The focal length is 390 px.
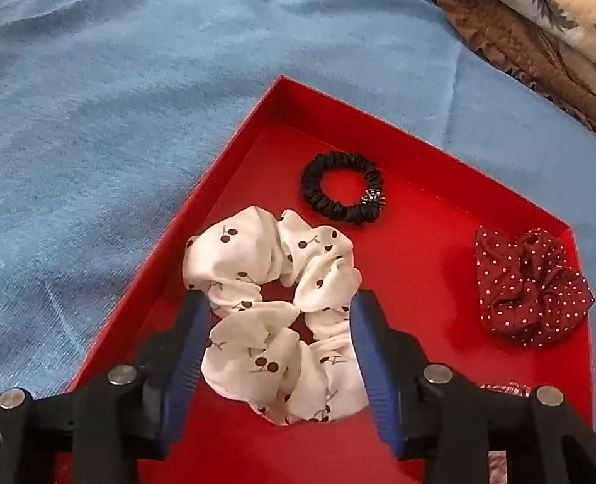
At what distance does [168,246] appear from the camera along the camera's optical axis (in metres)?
0.144

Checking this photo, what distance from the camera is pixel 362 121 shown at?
0.739 ft

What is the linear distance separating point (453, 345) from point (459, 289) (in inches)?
1.43

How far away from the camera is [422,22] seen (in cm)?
42.1

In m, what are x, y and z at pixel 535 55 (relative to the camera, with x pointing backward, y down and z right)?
(-0.419, -0.249, 0.339)

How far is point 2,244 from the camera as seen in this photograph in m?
0.149

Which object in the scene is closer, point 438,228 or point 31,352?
point 31,352

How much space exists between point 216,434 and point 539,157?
1.241 feet

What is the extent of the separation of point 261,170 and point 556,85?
481 mm

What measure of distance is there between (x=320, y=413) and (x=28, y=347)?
4.85 inches

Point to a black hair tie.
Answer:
[343,187]

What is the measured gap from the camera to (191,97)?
0.795 feet

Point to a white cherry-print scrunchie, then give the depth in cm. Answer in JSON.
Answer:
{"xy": [278, 313], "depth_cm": 13.9}

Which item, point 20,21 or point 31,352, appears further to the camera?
point 20,21

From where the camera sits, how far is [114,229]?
0.567 feet

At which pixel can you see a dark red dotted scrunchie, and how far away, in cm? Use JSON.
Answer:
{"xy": [530, 288], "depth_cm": 18.2}

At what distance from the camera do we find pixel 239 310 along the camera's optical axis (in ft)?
0.454

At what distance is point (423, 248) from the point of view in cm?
22.0

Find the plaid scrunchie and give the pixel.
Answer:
[505,388]

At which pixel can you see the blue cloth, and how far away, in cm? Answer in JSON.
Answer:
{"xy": [33, 156], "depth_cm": 18.3}

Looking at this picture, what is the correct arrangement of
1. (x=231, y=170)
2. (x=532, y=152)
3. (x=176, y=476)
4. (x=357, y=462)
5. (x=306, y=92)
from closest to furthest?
(x=176, y=476) → (x=357, y=462) → (x=231, y=170) → (x=306, y=92) → (x=532, y=152)

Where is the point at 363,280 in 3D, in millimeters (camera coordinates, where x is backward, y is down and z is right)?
(-196, 20, 33)
